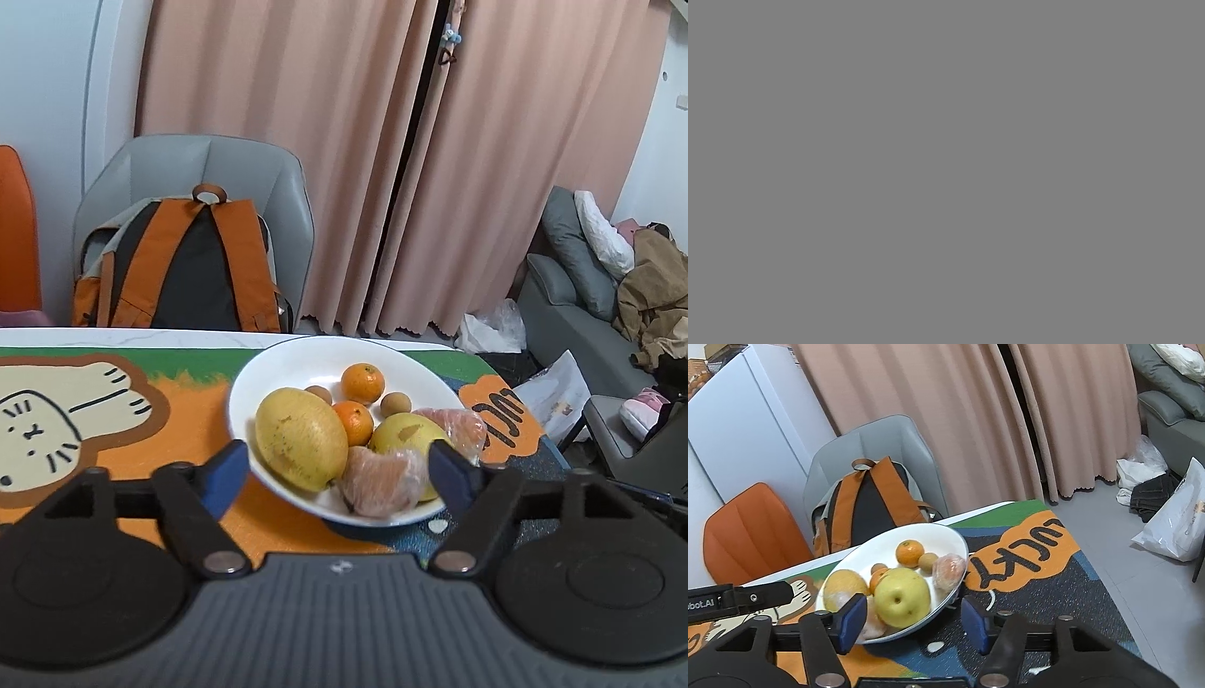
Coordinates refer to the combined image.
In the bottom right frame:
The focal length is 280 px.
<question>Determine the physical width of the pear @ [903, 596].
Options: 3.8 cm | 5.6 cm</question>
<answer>5.6 cm</answer>
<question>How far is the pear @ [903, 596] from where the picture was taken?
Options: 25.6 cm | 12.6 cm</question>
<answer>25.6 cm</answer>
